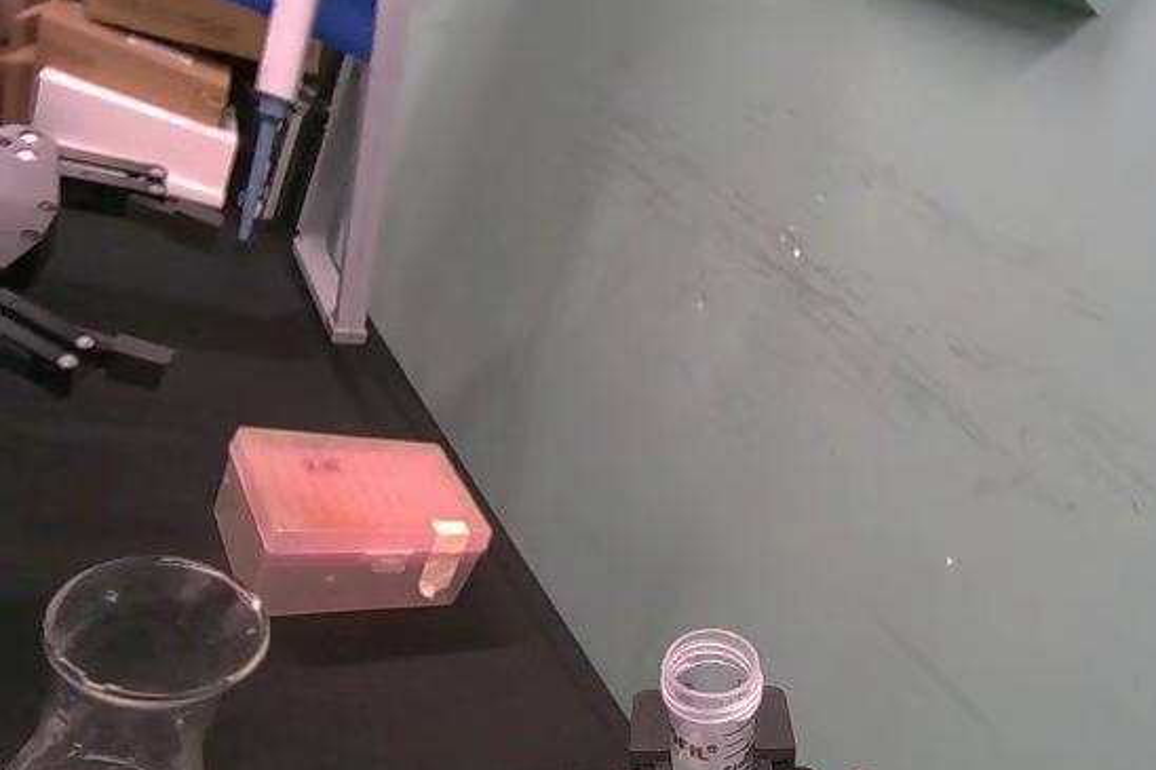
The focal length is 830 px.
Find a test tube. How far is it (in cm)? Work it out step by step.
Pixel: (709, 669)
Opposite edges: (671, 756), (752, 756)
Apparent size = 752 - 671 = 81 px
Actual size ≈ 1.4 cm
Depth = focal length * actual size / apparent size = 830 * 1.4 / 81 = 14.3 cm
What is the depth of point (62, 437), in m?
0.432
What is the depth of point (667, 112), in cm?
97.8
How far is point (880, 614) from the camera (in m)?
0.745
